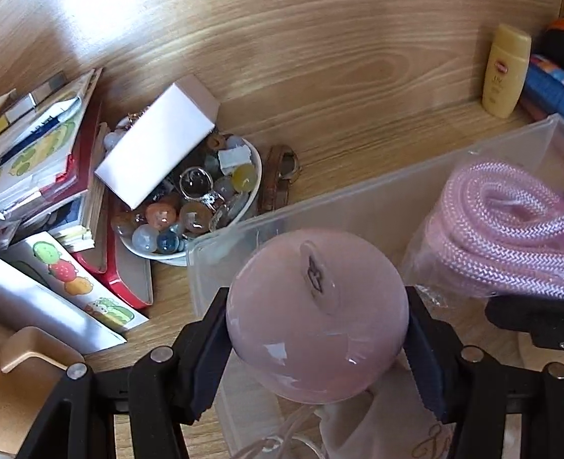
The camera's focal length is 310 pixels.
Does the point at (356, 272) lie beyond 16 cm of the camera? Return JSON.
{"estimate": false}
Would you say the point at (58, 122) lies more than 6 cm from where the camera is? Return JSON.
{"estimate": true}
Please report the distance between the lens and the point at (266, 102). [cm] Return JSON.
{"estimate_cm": 23.3}
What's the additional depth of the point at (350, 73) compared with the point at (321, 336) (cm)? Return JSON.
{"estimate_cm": 15.1}
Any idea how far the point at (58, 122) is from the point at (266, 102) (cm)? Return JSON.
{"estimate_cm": 15.8}
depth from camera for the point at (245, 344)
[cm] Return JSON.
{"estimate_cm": 8.6}
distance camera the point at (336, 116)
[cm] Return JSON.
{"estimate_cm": 26.0}
